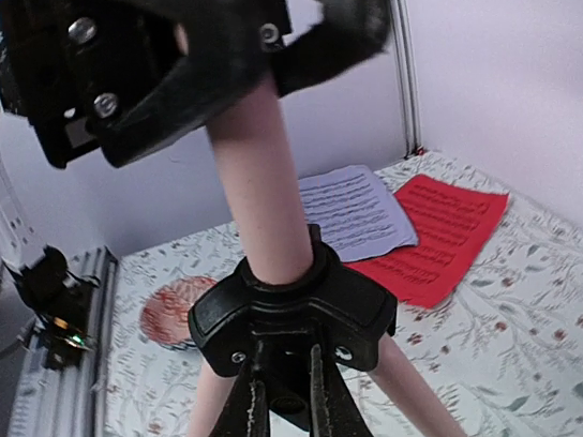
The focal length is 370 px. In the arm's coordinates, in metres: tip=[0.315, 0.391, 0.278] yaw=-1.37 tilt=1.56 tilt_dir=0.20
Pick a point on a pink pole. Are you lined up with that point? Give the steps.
Pink pole: at (248, 136)
Spot straight below the gripper: (289, 370)
Offset right in the image: about 0.008 m (as if seen from straight overhead; perspective puts the point's pixel left of the landing spot)
Offset up in the image: about 0.014 m
Image right, in the arm's axes = (cos(yaw), sin(yaw)) = (cos(-1.37), sin(-1.37)) = (0.199, -0.980)
Image up, in the arm's axes = (-sin(yaw), cos(yaw)) = (0.980, 0.199)
Move = offset right * image right + offset up * image up = 0.008 * (0.199, -0.980) + 0.014 * (0.980, 0.199) = (0.015, -0.005) m
Goal = tip + move = (0.315, 0.391) + (0.015, -0.005) = (0.330, 0.386) m
Distance to move = sqrt(0.015^2 + (-0.005)^2) = 0.016 m
Lined up (within 0.02 m)? 0.016 < 0.02, so yes
